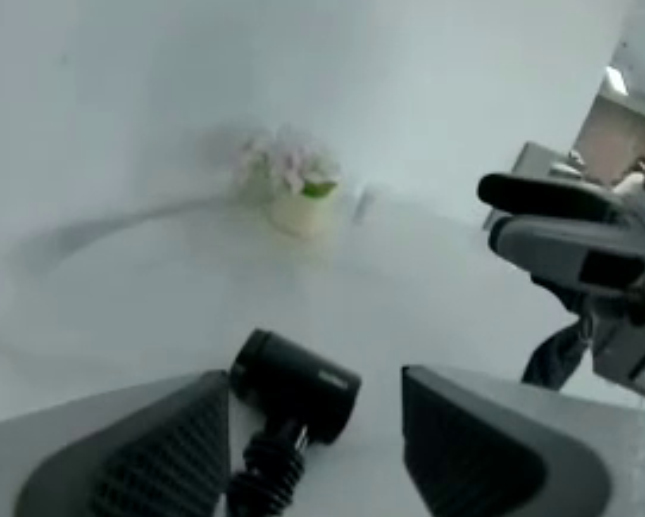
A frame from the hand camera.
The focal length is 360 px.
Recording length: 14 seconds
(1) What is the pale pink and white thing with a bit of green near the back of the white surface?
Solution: Flowers in a small pot
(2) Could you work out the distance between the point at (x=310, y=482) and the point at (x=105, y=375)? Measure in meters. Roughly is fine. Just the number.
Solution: 0.22
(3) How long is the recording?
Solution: The recording is 14 seconds long.
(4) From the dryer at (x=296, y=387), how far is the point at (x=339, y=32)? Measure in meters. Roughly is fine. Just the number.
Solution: 0.59
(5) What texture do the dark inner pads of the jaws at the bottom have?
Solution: A crisscross grid texture
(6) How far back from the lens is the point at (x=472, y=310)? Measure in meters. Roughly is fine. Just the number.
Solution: 0.68
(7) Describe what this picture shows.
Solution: A gripper's two jaws are over a white surface with a black hair dryer-like object between them, a small pot of flowers further back, and another robotic gripper on the right.
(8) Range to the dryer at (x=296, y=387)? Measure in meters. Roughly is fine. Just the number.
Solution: 0.32
